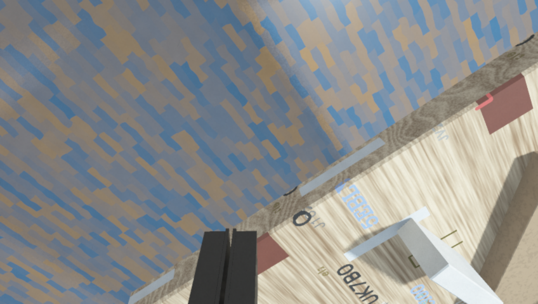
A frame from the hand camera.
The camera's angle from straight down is 28 degrees.
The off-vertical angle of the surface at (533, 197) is 0 degrees.
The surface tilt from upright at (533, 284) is 90 degrees.
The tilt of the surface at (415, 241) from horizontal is 90 degrees.
